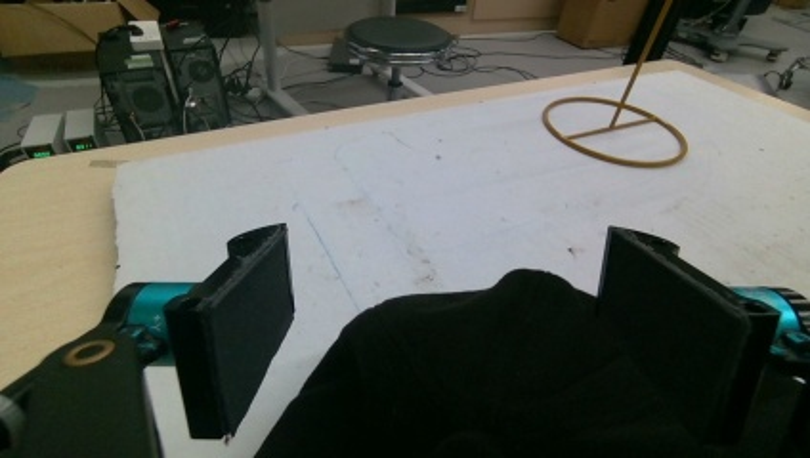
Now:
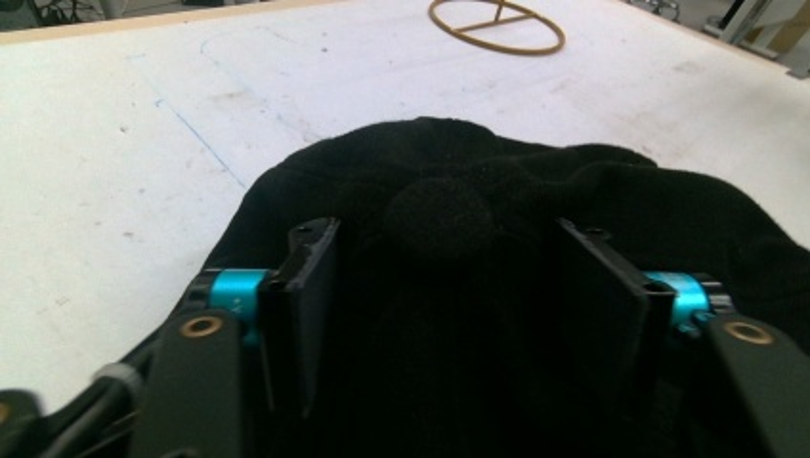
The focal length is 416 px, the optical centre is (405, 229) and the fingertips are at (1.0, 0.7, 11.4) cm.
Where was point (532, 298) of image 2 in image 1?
out of view
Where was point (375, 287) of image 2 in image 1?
out of view
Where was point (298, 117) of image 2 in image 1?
[406, 228]
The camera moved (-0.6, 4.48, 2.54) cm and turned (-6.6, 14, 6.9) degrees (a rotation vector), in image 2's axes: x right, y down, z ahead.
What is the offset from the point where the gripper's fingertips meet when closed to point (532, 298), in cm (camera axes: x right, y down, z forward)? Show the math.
In image 1: out of view, so can't triangulate
Depth ≈ 10.1 cm
Right of the camera = (x - centre x) * depth / focal length = (532 - 405) * 10.1 / 416 = 3.1 cm
Down from the camera = (y - centre y) * depth / focal length = (298 - 229) * 10.1 / 416 = 1.7 cm
From the fingertips = (right, down, depth) - fingertips = (3.1, 1.7, 10.1) - (1.0, 0.7, 11.4) = (2.1, 1.0, -1.3) cm
Would closing now pinch that exact spot? maybe
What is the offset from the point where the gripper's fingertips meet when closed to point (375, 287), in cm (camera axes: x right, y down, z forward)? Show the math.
In image 1: out of view, so can't triangulate
Depth ≈ 9.7 cm
Right of the camera = (x - centre x) * depth / focal length = (375 - 405) * 9.7 / 416 = -0.7 cm
Down from the camera = (y - centre y) * depth / focal length = (287 - 229) * 9.7 / 416 = 1.4 cm
From the fingertips = (right, down, depth) - fingertips = (-0.7, 1.4, 9.7) - (1.0, 0.7, 11.4) = (-1.7, 0.7, -1.7) cm
Would closing now pinch that exact spot? yes
